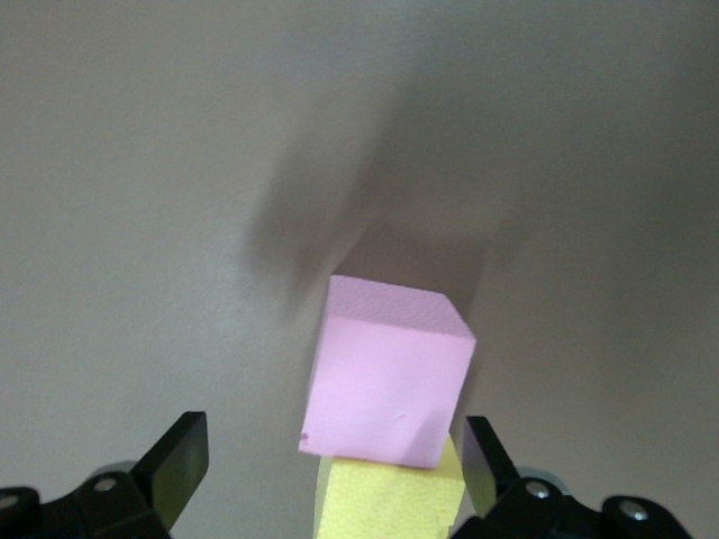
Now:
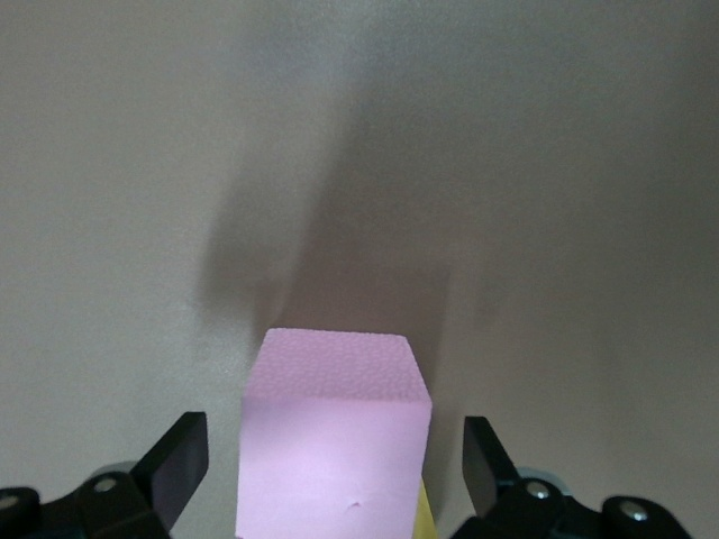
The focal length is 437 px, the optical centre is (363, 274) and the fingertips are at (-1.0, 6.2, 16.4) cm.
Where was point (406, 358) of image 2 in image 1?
[449, 309]
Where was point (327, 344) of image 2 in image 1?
[382, 291]
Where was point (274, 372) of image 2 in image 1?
[347, 304]
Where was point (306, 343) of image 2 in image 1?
[365, 288]
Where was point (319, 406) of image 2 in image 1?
[386, 332]
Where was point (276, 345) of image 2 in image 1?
[342, 286]
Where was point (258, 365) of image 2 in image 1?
[333, 298]
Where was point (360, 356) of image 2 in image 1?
[411, 303]
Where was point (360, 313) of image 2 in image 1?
[408, 271]
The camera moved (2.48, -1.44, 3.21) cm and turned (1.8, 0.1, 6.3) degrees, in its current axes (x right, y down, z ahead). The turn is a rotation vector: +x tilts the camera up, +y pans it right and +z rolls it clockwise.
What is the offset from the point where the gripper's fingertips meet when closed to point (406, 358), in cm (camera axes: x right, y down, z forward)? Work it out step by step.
Same point in image 1: (449, 309)
Lens distortion: small
Corrected for the turn = (449, 309) rotated by (-1.8, -0.1, -6.3) degrees = (453, 313)
Parallax in x = 453 - 406 = 47 px
Pixels from centre = 453 - 363 = 90 px
Depth = (focal length × move right - pixels from centre × move ahead) / parallax = (437 × 2.48 - 90 × 3.21) / 47 = (1083.76 - 288.9) / 47 = 794.86 / 47 = 16.9 cm
Right of the camera = (x - centre x) × depth / focal length = (406 - 363) × 16.9 / 437 = 1.7 cm
Down from the camera = (y - centre y) × depth / focal length = (358 - 274) × 16.9 / 437 = 3.2 cm
Offset = (right, down, depth) - fingertips = (1.7, 3.2, 16.9) - (-1.0, 6.2, 16.4) = (2.7, -3.0, 0.5) cm
Between the fingers? no
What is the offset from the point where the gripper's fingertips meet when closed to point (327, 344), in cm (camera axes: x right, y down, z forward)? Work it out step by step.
Same point in image 1: (382, 291)
Lens distortion: small
Corrected for the turn = (382, 291) rotated by (-1.8, -0.1, -6.3) degrees = (384, 303)
Parallax in x = 384 - 327 = 57 px
Pixels from centre = 384 - 363 = 21 px
Depth = (focal length × move right - pixels from centre × move ahead) / parallax = (437 × 2.48 - 21 × 3.21) / 57 = (1083.76 - 67.41) / 57 = 1016.35 / 57 = 17.8 cm
Right of the camera = (x - centre x) × depth / focal length = (327 - 363) × 17.8 / 437 = -1.5 cm
Down from the camera = (y - centre y) × depth / focal length = (344 - 274) × 17.8 / 437 = 2.9 cm
Offset = (right, down, depth) - fingertips = (-1.5, 2.9, 17.8) - (-1.0, 6.2, 16.4) = (-0.5, -3.3, 1.4) cm
Between the fingers? no
